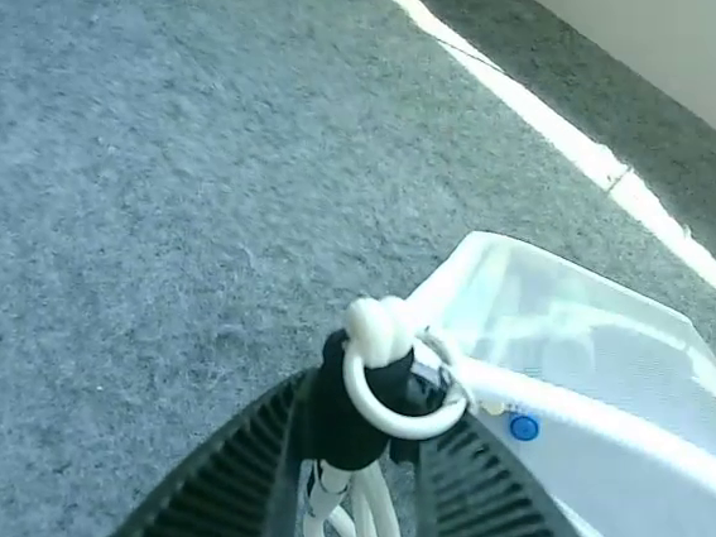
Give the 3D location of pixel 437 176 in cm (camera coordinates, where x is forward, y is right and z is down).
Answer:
(34.6, 4.9, -5.6)

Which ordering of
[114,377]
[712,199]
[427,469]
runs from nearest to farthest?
[427,469] → [114,377] → [712,199]

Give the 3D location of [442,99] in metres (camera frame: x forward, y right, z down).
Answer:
(0.390, 0.058, -0.116)

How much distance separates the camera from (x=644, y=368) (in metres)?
0.275

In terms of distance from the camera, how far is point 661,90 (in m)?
0.447

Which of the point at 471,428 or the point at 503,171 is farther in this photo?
the point at 503,171

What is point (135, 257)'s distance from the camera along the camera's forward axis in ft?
0.912

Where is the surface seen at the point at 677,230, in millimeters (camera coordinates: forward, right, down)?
(357, 206, -24)

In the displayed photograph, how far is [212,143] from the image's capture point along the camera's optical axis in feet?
1.077

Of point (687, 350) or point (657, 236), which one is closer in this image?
point (687, 350)

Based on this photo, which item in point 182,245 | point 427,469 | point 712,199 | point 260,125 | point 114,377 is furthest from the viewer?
point 712,199

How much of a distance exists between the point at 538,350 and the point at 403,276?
0.078 meters

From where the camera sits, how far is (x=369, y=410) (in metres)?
0.100

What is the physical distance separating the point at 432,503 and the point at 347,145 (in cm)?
28.4

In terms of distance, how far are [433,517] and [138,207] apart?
0.828ft

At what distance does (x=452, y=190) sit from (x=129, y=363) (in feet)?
0.657

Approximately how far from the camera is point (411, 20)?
437 millimetres

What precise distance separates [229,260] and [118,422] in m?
0.090

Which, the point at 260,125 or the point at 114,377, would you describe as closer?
the point at 114,377

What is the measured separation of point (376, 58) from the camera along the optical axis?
0.402 metres

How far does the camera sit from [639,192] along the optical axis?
0.371 metres

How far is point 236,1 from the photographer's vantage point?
410 millimetres

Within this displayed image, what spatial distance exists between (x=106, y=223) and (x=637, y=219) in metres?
0.309
